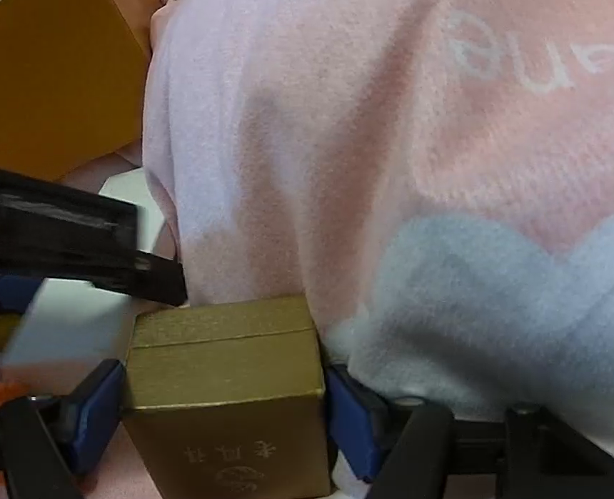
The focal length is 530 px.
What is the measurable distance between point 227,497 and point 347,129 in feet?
0.330

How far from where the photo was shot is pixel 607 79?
3.50 inches

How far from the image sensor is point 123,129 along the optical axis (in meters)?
0.306

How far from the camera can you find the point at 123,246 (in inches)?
6.64

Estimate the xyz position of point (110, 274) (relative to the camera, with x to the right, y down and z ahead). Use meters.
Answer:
(-0.065, 0.008, 0.170)

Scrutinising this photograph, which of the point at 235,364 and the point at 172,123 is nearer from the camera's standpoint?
the point at 235,364

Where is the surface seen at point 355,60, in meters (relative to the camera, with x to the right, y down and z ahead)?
(0.013, -0.045, 0.124)

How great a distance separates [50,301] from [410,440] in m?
0.194

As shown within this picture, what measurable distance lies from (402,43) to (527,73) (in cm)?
3.1

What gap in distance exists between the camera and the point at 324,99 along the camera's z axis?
0.131 m

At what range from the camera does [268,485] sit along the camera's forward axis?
0.130m

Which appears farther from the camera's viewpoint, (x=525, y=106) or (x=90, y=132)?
(x=90, y=132)

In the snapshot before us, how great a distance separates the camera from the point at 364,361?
116 mm

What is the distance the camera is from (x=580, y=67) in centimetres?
9.4

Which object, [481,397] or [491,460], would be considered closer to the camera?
[491,460]

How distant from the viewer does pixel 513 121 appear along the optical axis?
0.306 ft

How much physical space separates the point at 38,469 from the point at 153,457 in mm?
62
